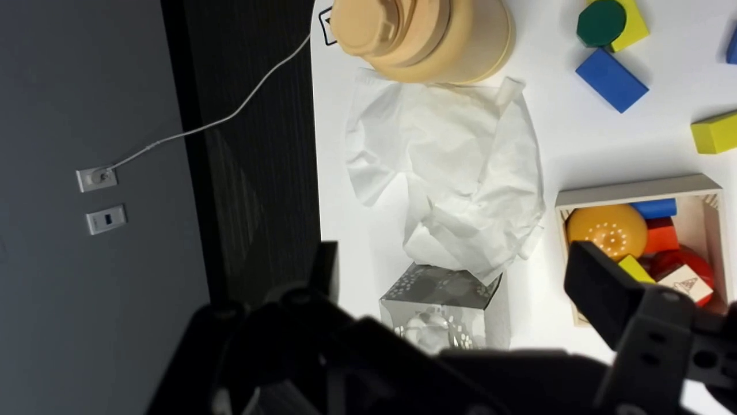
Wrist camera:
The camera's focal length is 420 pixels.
How far from the wooden tray at [639, 190] is the grey patterned tissue box at [435, 285]?
Straight line: 0.219 meters.
Give the depth of the grey patterned tissue box at [435, 285] relative to the camera.
Approximately 0.459 meters.
Depth reading at the wooden tray at [639, 190]?
0.403 meters or so.
As seen in the photo, which lies farther from the camera: point [185, 241] or point [498, 238]?
Point [185, 241] is the farther one.
Measured from the camera, is point [190, 305] farther than point [327, 214]?
yes
Is it point [301, 23] or point [675, 342] that's farther from the camera?
That would be point [301, 23].
What is the distance between the camera and point [127, 39]?
1.340 meters from the camera.
What's the length of the vector from point [675, 342] to point [127, 39]?
approx 1.608 meters
